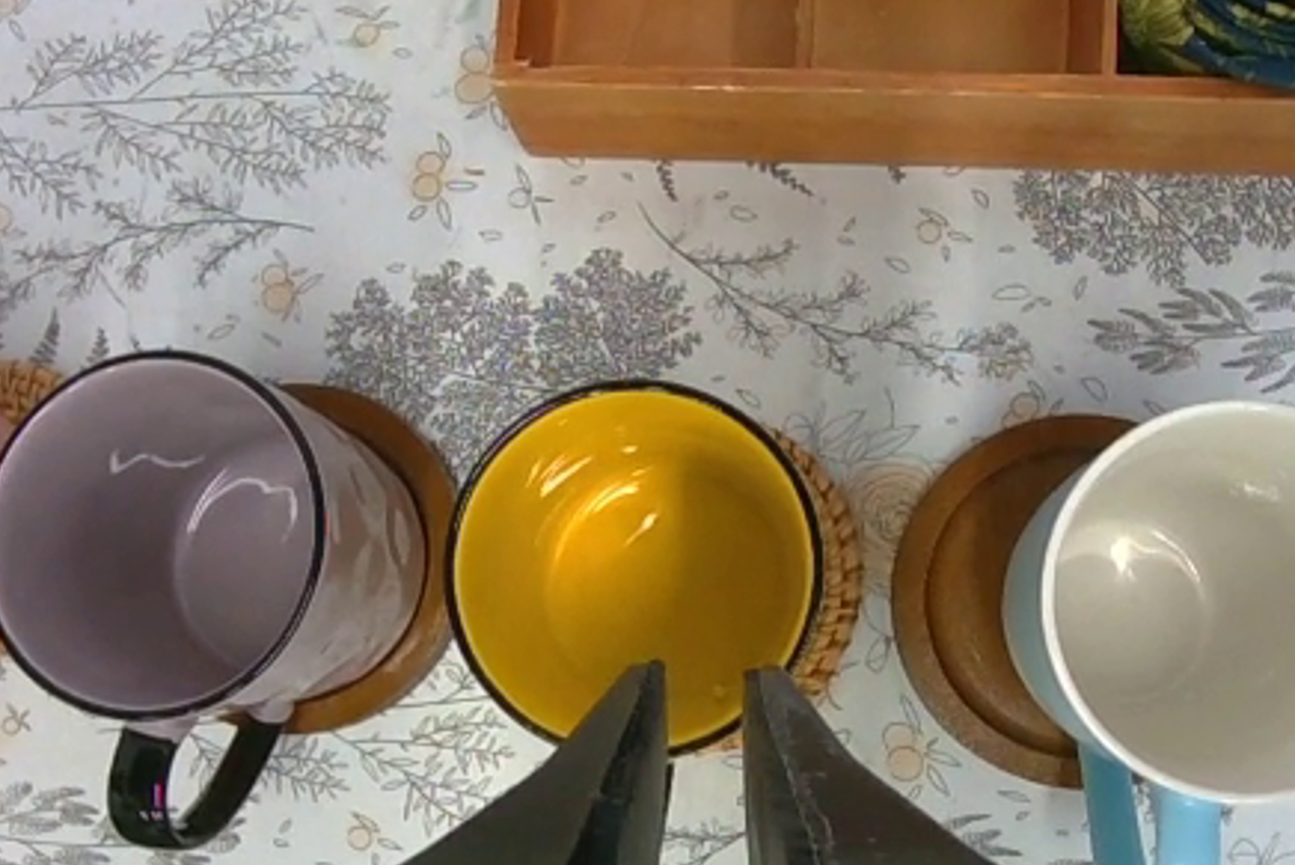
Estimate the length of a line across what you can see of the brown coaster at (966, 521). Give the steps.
True size ≈ 9.7 cm
Edge pixels: (975, 754), (1021, 427)
Size in the image = √((1021 - 975)² + (754 - 427)²) = 330 px
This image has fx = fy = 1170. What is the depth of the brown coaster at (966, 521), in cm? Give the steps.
Depth = focal length · true size / size in the image = 1170 · 9.7 / 330 = 34.4 cm
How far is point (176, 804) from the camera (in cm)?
36.7
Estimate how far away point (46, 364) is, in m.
0.385
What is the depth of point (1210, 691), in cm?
31.2
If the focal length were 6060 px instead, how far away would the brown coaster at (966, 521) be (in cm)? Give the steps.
Depth = focal length · true size / size in the image = 6060 · 9.7 / 330 = 178.1 cm
